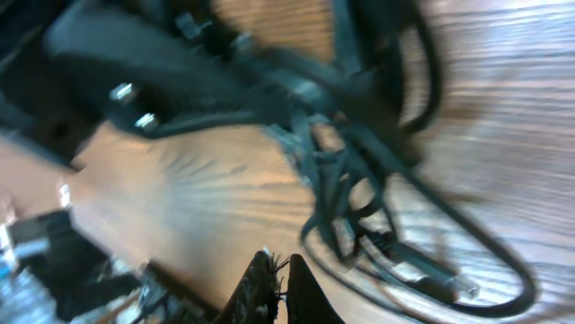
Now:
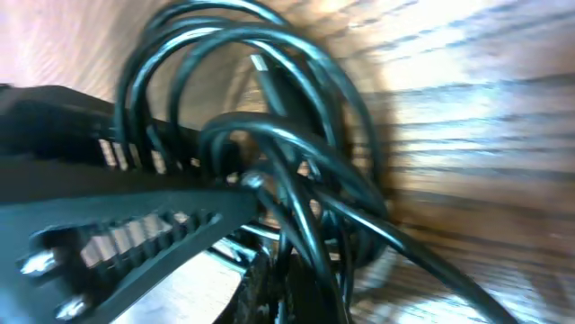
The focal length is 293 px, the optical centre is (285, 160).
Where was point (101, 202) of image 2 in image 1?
moved
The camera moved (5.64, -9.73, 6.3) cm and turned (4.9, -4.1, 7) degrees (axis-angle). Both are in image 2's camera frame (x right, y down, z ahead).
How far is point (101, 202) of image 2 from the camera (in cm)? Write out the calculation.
Match in image 1: it moved, so can't triangulate
Estimated depth ≈ 7.4 cm
